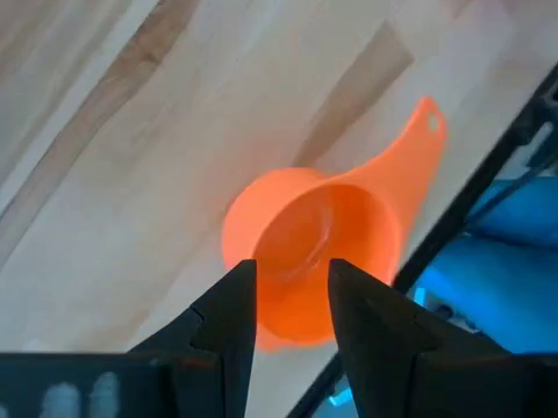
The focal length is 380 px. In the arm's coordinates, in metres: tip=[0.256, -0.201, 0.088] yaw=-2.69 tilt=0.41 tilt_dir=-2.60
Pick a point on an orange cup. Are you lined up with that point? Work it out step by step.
Orange cup: at (313, 251)
Where the gripper would land: (204, 193)
Offset right in the picture ≈ 0.060 m
Offset up in the picture ≈ -0.039 m
Picture right, in the arm's axes = (cos(yaw), sin(yaw)) = (cos(-2.69), sin(-2.69)) = (-0.900, -0.436)
Picture up, in the arm's axes = (-sin(yaw), cos(yaw)) = (0.436, -0.900)
Move = offset right × picture right + offset up × picture up = 0.060 × (-0.900, -0.436) + (-0.039) × (0.436, -0.900) = (-0.071, 0.009) m
Target = tip + move = (0.256, -0.201) + (-0.071, 0.009) = (0.185, -0.192) m
Length of the move = √((-0.071)² + 0.009²) = 0.072 m
Lined up (within 0.02 m)? 0.072 ≥ 0.02, so no
